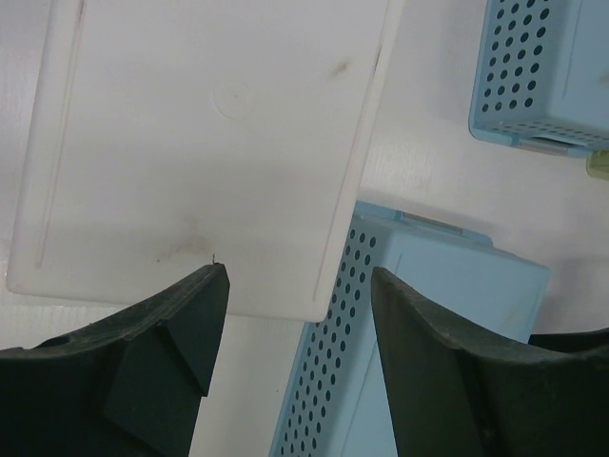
### depth from camera for the surface at (x=379, y=412)
about 29.8 cm

### How far is the surface at (x=566, y=58) away from the surface at (x=205, y=75)?
about 29.8 cm

### 20 cm: is the surface at (x=318, y=275) farther than that from the camera?
yep

### In this picture, how far from the camera is the surface at (x=334, y=117)?
about 24.1 cm

